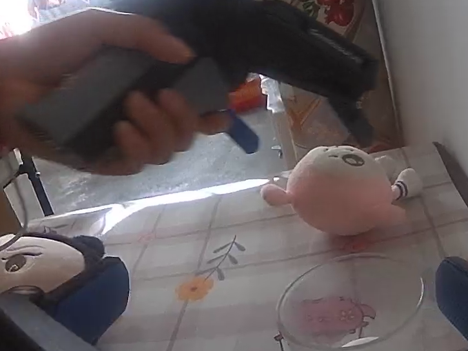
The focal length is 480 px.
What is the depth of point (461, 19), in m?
0.35
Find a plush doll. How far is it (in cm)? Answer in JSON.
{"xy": [343, 191], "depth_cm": 37.0}
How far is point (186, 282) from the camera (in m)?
0.40
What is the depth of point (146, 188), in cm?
176.4
